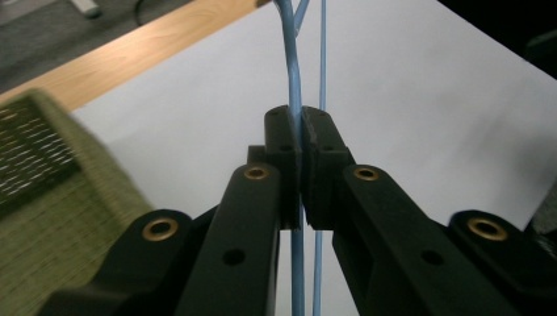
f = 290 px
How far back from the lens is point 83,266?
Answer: about 29.0 cm
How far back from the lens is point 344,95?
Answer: about 41.8 cm
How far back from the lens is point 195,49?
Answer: about 42.4 cm
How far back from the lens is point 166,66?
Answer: about 40.6 cm
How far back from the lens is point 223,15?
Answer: about 48.5 cm
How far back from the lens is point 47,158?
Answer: about 30.4 cm
